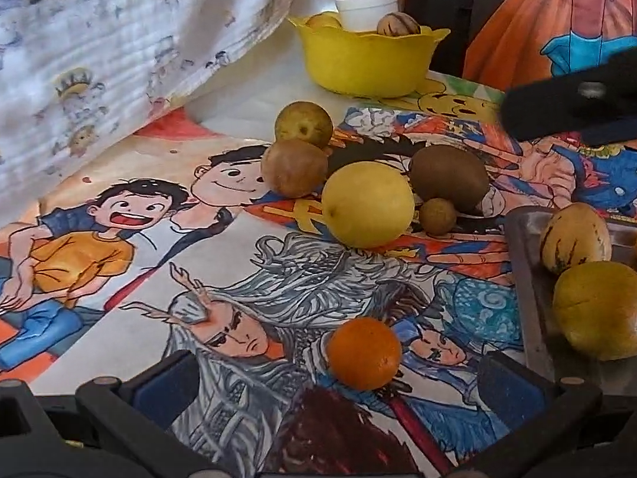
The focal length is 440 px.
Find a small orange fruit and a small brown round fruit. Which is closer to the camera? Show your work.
Small orange fruit: pixel (362, 348), depth ≈ 18.3 cm
Small brown round fruit: pixel (293, 164), depth ≈ 30.5 cm
Depths: 18.3 < 30.5
Closer: small orange fruit
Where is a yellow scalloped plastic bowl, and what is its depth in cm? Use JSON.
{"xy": [372, 65], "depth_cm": 50.2}
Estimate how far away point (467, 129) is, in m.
0.452
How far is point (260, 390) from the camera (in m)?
0.177
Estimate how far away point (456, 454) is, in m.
0.167
